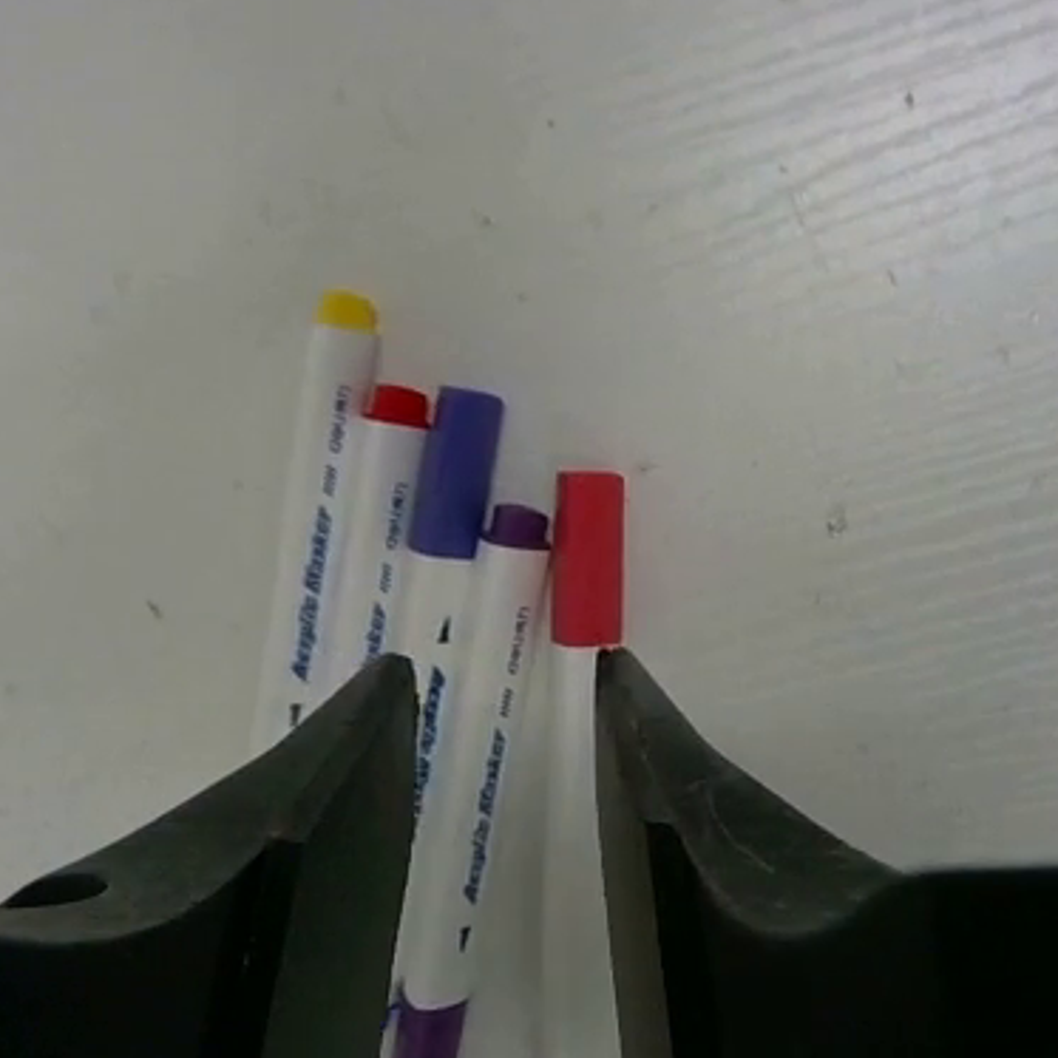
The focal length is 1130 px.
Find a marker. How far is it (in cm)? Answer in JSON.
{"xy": [455, 849], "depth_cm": 20.7}
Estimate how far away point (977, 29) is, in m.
0.186
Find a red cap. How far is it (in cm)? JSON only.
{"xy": [591, 494], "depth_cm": 19.8}
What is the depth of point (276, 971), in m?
0.073
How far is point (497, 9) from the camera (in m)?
0.206
